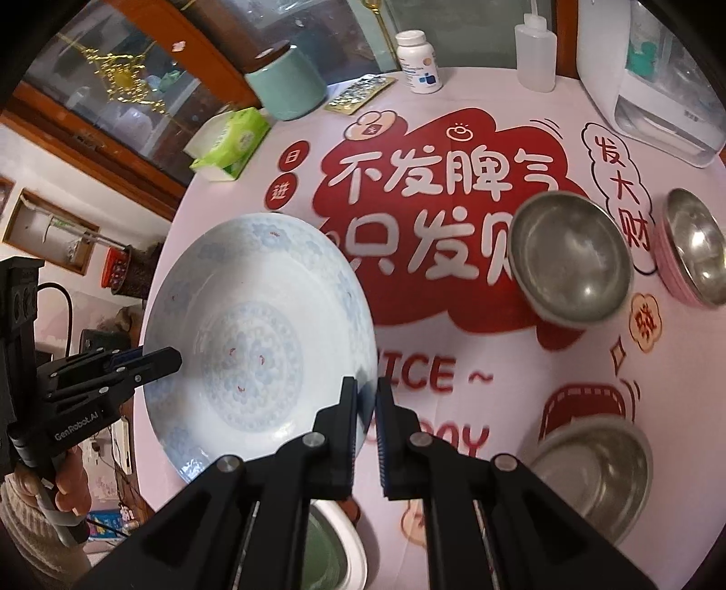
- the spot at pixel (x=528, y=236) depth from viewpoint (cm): 18.1
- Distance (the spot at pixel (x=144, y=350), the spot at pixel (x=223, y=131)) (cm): 41.4
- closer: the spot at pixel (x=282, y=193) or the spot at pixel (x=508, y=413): spot at pixel (x=508, y=413)
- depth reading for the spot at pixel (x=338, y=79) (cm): 39.1
